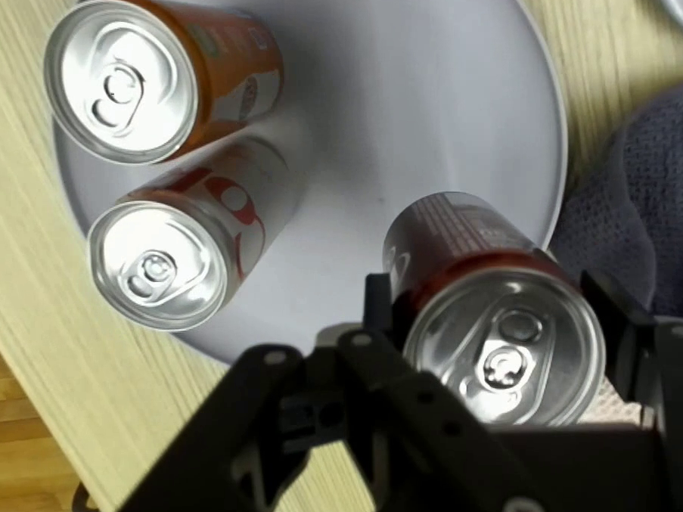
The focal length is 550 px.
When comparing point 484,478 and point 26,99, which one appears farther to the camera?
point 26,99

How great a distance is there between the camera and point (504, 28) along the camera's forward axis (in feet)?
0.818

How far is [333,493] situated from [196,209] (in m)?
0.266

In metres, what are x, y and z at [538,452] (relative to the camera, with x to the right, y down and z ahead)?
(0.032, 0.032, 0.087)

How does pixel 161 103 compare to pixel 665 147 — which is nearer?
pixel 161 103

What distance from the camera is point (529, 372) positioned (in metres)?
0.145

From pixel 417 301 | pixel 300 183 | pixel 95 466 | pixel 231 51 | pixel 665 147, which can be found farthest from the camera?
pixel 95 466

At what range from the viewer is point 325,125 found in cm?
28.8

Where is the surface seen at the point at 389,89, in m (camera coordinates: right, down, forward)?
(0.024, -0.084, 0.275)

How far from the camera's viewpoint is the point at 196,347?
34.0 cm

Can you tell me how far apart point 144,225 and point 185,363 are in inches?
7.08

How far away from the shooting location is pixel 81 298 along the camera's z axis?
35.6 centimetres

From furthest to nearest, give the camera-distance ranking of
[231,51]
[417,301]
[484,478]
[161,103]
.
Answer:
[231,51], [161,103], [417,301], [484,478]

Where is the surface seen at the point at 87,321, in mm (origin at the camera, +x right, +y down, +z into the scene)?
(-159, 41, 362)

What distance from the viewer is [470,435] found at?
8.2cm

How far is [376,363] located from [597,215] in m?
0.176

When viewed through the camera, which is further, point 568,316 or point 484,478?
point 568,316

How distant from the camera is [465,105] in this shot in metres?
0.272

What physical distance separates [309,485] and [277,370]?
31.1 centimetres

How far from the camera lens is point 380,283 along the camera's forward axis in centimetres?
16.1

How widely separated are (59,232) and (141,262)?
6.18 inches

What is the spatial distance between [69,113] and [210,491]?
0.161 metres

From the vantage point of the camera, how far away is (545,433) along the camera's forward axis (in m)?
0.091
